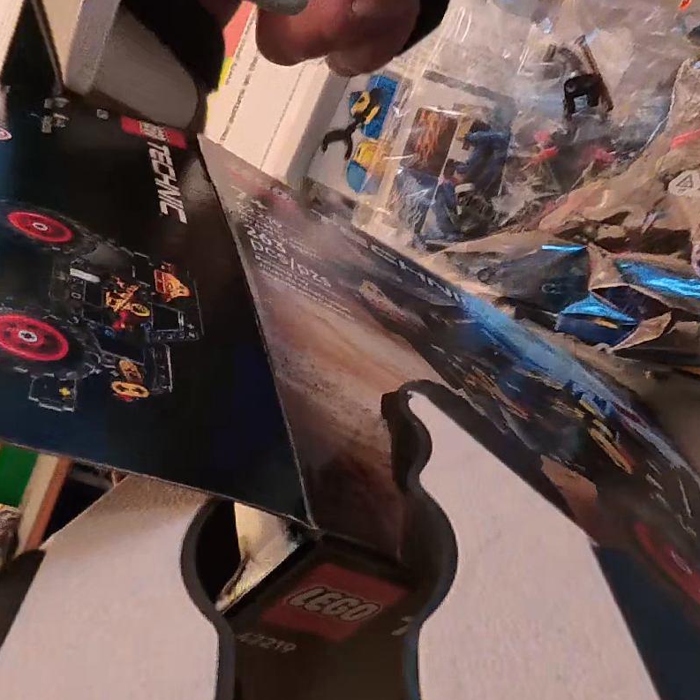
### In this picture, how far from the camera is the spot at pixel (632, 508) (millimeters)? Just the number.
216

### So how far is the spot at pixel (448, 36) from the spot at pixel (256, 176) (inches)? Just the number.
9.8

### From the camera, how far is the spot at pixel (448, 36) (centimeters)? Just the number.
43.5

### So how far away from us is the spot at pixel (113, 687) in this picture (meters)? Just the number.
0.068

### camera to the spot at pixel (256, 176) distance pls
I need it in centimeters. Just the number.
22.9

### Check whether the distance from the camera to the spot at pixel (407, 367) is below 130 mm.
no

